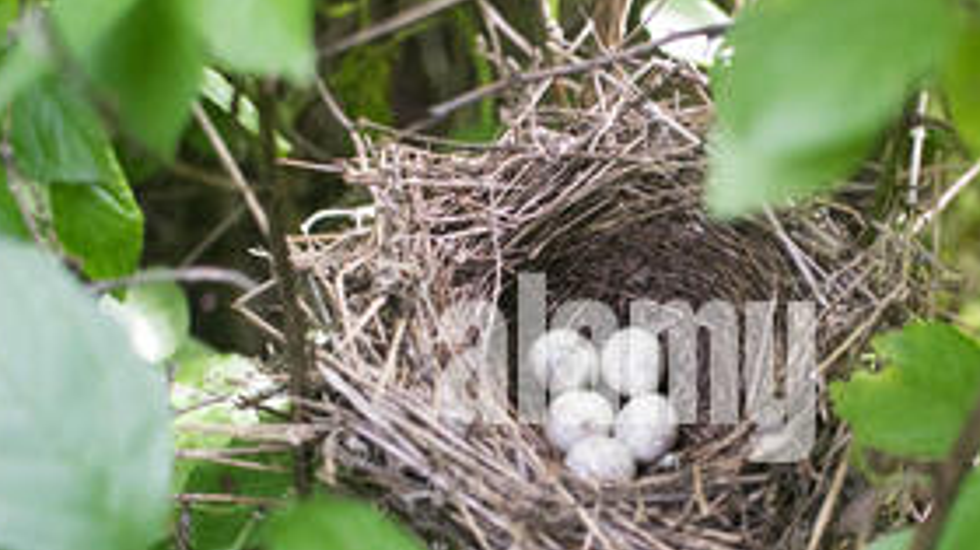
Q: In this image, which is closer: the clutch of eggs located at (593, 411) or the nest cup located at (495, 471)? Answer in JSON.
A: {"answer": "nest cup"}
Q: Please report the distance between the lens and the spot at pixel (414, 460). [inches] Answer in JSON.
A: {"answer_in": 12}
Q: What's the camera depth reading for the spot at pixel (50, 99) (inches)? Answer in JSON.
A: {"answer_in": 10}
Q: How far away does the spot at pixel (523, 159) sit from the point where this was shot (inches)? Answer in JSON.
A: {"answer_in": 16}
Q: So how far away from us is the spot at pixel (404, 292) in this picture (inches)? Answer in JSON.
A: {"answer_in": 14}
